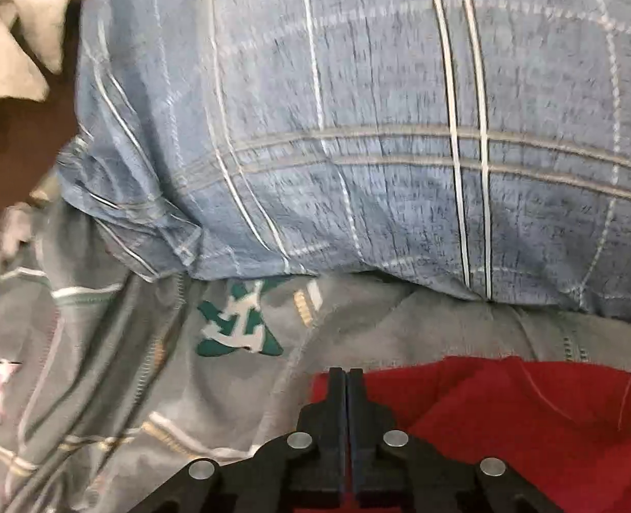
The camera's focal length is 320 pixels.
Between the red garment at column 539, row 430 and the point at column 248, row 138, the one that lies farther from the camera is the point at column 248, row 138.
Between the blue plaid pillow at column 385, row 122 and the grey bedsheet at column 77, row 378, the one that lies farther from the camera is the grey bedsheet.
Between the point at column 536, row 259 and the point at column 375, row 287, the one that lies farther from the camera is the point at column 375, row 287.
Between the point at column 361, row 457 and the point at column 410, row 135, the one that lies farther from the camera is the point at column 410, row 135.
